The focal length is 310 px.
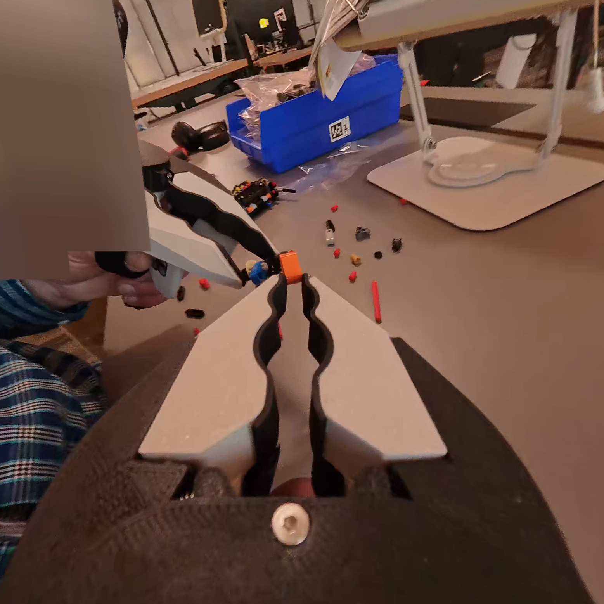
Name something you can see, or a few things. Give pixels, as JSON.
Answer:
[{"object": "small orange Lego brick", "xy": [291, 267]}]

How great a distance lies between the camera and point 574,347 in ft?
0.664

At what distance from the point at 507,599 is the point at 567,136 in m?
0.539

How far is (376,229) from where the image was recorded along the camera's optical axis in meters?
0.360

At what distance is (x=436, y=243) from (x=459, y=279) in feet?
0.191

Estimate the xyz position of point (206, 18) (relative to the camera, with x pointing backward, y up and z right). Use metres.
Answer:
(-1.997, 1.791, -0.612)

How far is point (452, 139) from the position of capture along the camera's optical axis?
1.568 ft

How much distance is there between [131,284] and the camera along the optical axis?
23.6 centimetres

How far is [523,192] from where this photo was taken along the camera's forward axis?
1.100ft

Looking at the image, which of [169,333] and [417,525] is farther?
[169,333]

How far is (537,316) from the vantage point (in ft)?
0.740

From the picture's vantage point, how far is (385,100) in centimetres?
57.5

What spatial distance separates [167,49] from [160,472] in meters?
6.465

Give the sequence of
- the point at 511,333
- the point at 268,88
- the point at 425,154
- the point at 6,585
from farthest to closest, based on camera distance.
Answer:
the point at 268,88 → the point at 425,154 → the point at 511,333 → the point at 6,585

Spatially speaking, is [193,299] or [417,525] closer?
[417,525]

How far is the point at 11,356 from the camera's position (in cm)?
20.0

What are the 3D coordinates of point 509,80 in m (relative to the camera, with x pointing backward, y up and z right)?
(-2.336, 1.595, 1.488)
